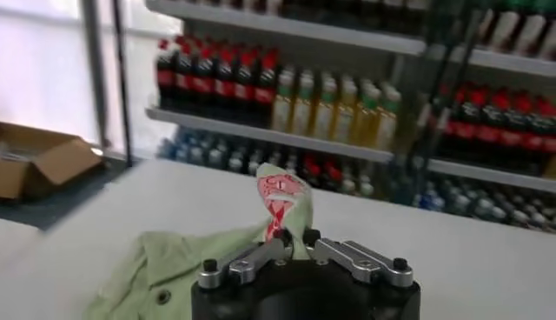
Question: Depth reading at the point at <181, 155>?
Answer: Roughly 110 cm.

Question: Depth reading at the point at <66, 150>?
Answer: Roughly 166 cm.

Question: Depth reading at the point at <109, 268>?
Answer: Roughly 30 cm.

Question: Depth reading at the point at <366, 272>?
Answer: Roughly 16 cm.

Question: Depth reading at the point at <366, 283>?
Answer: Roughly 16 cm.

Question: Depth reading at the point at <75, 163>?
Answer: Roughly 168 cm.

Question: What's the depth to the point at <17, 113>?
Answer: Roughly 171 cm.

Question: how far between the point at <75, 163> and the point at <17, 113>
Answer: Roughly 47 cm.

